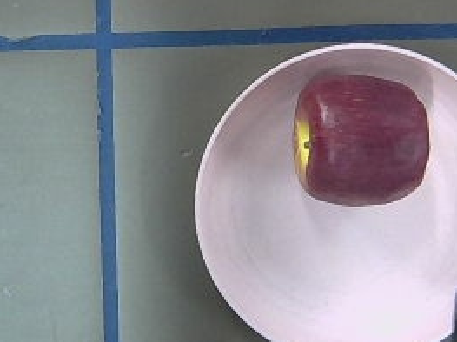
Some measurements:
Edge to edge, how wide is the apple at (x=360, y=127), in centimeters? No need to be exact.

approx. 7 centimeters

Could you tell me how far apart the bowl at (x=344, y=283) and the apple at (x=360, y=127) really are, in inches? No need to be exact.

approx. 5 inches

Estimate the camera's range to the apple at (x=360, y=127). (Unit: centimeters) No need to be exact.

approx. 43 centimeters

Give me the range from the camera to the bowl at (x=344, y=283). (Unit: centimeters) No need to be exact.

approx. 51 centimeters

